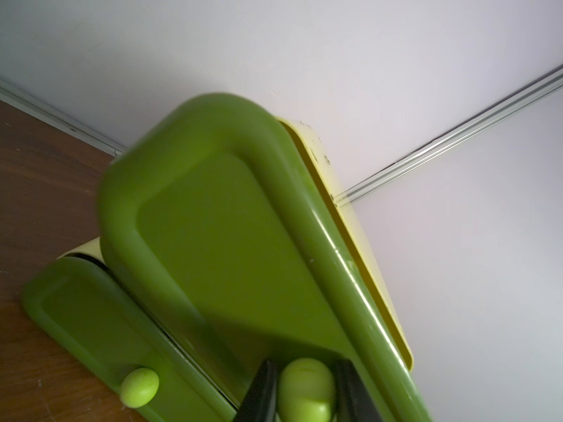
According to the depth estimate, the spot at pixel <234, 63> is 0.316 m from the camera.
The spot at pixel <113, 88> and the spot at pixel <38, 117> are 0.075 m apart.
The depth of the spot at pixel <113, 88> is 0.299 m.
